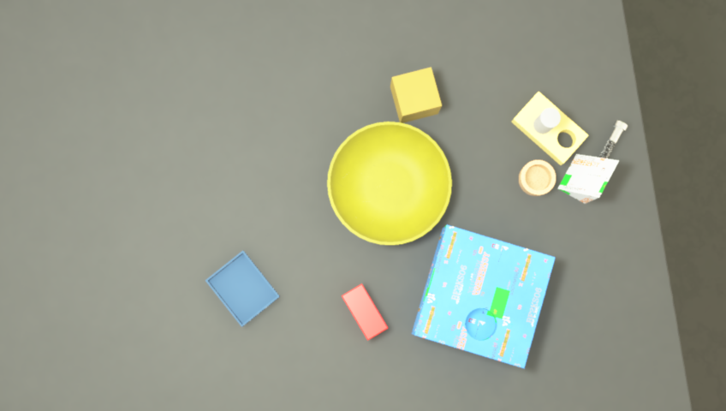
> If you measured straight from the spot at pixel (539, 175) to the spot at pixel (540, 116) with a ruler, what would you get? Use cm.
approx. 8.0 centimetres
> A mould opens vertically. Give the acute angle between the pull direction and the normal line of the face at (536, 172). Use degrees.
approx. 0°
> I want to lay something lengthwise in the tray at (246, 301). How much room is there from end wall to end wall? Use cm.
approx. 6.2 centimetres
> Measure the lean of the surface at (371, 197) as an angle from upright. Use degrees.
approx. 90°
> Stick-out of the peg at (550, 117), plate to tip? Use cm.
approx. 4.1 centimetres
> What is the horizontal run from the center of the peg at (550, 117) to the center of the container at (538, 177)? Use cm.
approx. 6.1 centimetres
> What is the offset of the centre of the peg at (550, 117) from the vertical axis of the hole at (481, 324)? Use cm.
approx. 23.8 centimetres
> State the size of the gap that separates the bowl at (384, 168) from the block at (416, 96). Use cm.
approx. 0.6 centimetres
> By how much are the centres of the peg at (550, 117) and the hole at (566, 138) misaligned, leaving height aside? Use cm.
approx. 3.1 centimetres
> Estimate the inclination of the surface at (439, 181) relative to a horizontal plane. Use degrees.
approx. 52°
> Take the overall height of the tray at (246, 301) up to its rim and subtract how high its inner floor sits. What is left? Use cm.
approx. 1.0 centimetres
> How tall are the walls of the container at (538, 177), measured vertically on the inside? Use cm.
approx. 1.4 centimetres
